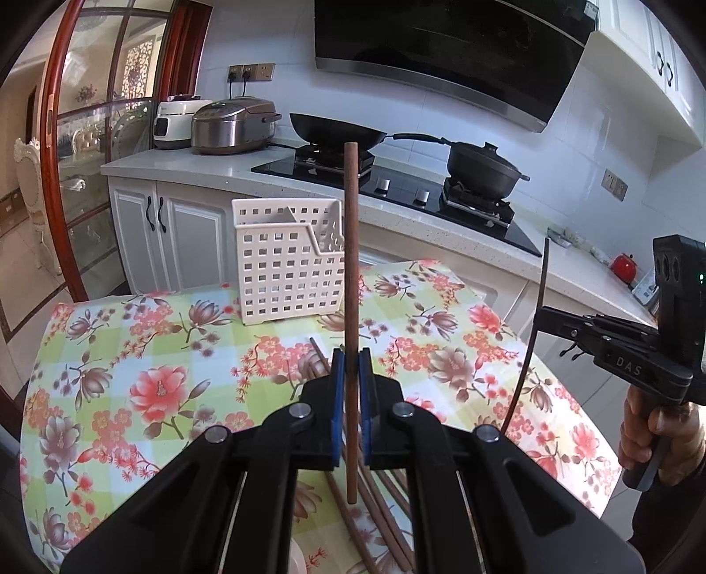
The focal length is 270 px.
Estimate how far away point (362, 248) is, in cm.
62.8
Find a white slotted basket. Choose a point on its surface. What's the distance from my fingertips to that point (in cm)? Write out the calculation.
Where the fingertips would meet: pixel (351, 361), depth ~ 13.1 cm
White slotted basket: pixel (290, 242), depth ~ 29.0 cm
Forward = object depth - fingertip depth = 29.0 - 13.1 = 15.9 cm
Right of the fingertips ~ -6.7 cm
Down from the fingertips ~ -8.8 cm
Distance = sqrt(forward**2 + right**2 + down**2) = sqrt(15.9**2 + (-6.7)**2 + (-8.8)**2) = 19.4 cm
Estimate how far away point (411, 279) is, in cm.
51.9
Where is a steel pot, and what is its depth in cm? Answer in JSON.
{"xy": [479, 168], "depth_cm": 62.8}
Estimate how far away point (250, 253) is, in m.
0.28
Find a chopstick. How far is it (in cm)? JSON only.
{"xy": [351, 158], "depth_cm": 10.7}
